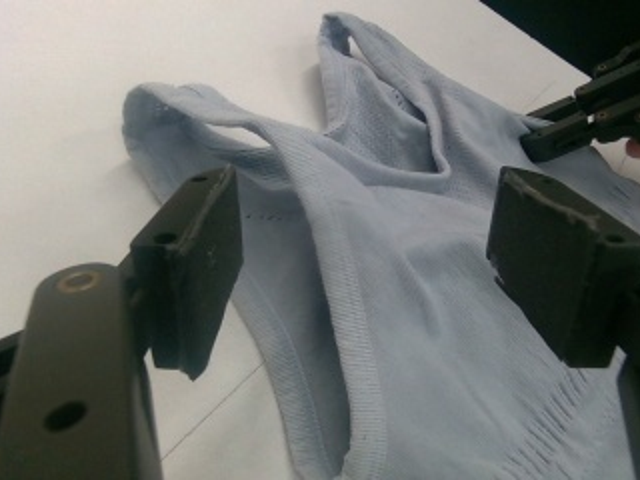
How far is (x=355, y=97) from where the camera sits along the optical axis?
0.863ft

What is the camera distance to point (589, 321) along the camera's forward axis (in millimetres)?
83

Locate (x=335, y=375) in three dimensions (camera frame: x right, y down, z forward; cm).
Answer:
(0.6, 5.7, 18.4)

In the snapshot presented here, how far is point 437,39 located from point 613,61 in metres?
0.16

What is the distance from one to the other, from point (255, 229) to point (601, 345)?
0.16m

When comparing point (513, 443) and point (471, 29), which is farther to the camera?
point (471, 29)

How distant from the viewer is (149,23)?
288mm

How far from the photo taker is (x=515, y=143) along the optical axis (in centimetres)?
28.8

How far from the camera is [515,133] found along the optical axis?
288 mm

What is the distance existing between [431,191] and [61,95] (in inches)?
8.17

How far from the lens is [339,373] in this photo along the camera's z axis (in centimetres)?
18.4

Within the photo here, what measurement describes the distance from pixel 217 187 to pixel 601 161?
0.33 meters

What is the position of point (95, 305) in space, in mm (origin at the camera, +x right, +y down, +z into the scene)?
(-37, 11, 72)

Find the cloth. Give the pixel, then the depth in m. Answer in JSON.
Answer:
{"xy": [435, 331], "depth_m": 0.199}

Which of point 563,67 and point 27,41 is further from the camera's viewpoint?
point 563,67

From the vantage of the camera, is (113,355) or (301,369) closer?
(113,355)

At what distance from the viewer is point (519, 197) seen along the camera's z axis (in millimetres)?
101

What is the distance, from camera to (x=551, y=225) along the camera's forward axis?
90mm
